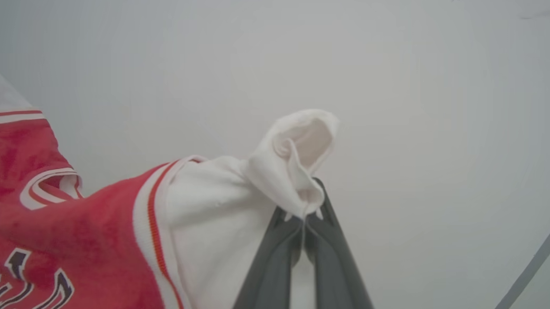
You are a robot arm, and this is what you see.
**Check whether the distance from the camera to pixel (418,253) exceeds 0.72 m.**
No.

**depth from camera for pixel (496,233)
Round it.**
0.41 m.

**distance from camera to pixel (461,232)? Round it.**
0.42 m.

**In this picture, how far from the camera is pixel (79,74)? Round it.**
0.48 m.

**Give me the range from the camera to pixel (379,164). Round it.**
0.42 m.

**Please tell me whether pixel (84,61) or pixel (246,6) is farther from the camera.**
Pixel (84,61).

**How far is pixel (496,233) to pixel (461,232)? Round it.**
0.06 m.

